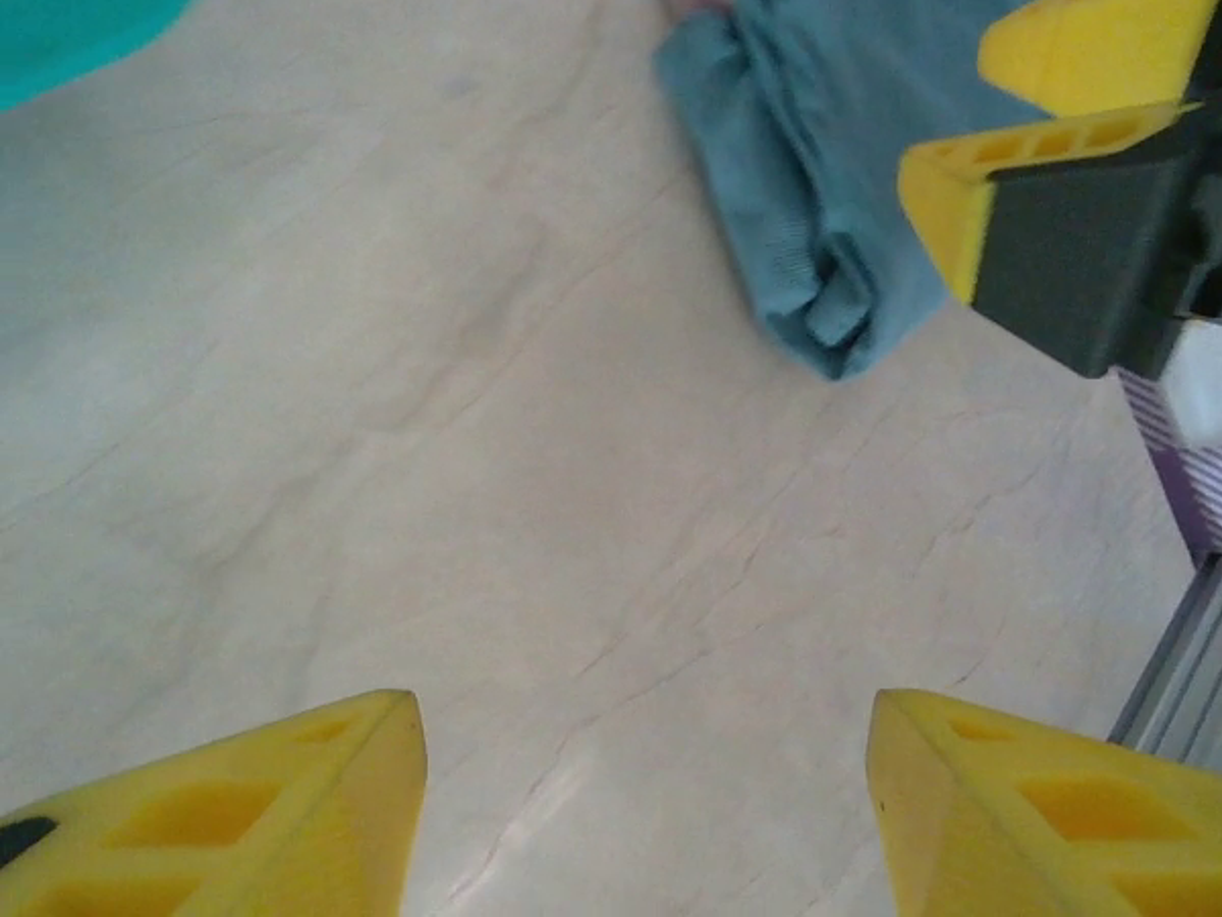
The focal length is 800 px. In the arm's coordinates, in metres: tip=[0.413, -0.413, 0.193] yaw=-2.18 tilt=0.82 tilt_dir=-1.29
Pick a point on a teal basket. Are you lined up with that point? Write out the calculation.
Teal basket: pixel (84, 1)
Going straight down, the gripper lands at: (320, 629)
Offset right in the image ≈ -0.064 m
Offset up in the image ≈ 0.102 m
Image right, in the arm's axes = (cos(yaw), sin(yaw)) = (cos(-2.18), sin(-2.18)) = (-0.572, -0.820)
Image up, in the arm's axes = (-sin(yaw), cos(yaw)) = (0.820, -0.572)
Move = offset right × image right + offset up × image up = -0.064 × (-0.572, -0.820) + 0.102 × (0.820, -0.572) = (0.120, -0.006) m
Target = tip + move = (0.413, -0.413) + (0.120, -0.006) = (0.533, -0.419) m
Length of the move = √(0.120² + (-0.006)²) = 0.120 m
Lined up (within 0.02 m)? 0.120 ≥ 0.02, so no
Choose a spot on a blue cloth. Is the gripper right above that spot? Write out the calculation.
Blue cloth: pixel (840, 62)
Going straight down, the gripper lands at: (320, 629)
Offset right in the image ≈ 0.159 m
Offset up in the image ≈ 0.200 m
Image right, in the arm's axes = (cos(yaw), sin(yaw)) = (cos(-2.18), sin(-2.18)) = (-0.572, -0.820)
Image up, in the arm's axes = (-sin(yaw), cos(yaw)) = (0.820, -0.572)
Move = offset right × image right + offset up × image up = 0.159 × (-0.572, -0.820) + 0.200 × (0.820, -0.572) = (0.073, -0.245) m
Target = tip + move = (0.413, -0.413) + (0.073, -0.245) = (0.486, -0.658) m
Length of the move = √(0.073² + (-0.245)²) = 0.256 m
Lined up (within 0.02 m)? 0.256 ≥ 0.02, so no
